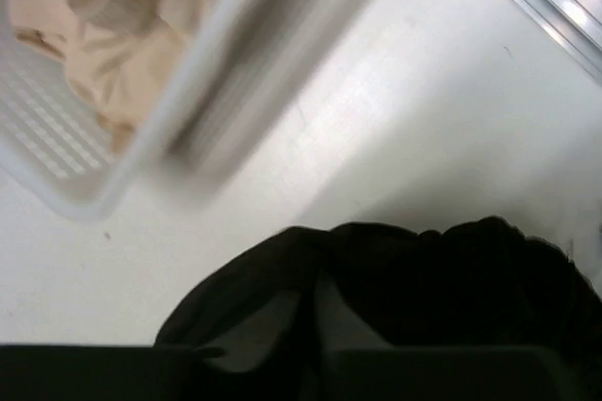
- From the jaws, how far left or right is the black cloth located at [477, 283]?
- 9.9 cm to the right, approximately.
